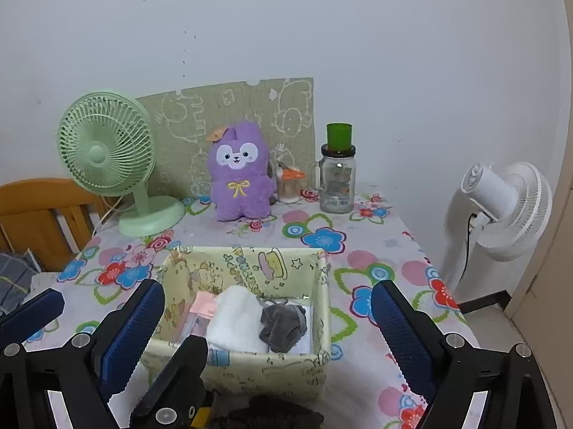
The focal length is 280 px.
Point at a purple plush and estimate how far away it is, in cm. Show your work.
Pixel: (243, 190)
Opposite edges: (210, 174), (267, 168)
Apparent size = √((267 − 210)² + (174 − 168)²) = 57 px
Physical size ≈ 12.2 cm
Depth = focal length × physical size / apparent size = 280 × 12.2 / 57 = 59.9 cm
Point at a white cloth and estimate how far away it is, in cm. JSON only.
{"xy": [233, 329], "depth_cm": 27.8}
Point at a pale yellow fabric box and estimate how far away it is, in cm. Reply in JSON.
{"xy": [275, 272], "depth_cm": 33.1}
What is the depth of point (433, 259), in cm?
81.5
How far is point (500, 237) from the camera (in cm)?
50.5
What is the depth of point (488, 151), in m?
0.629
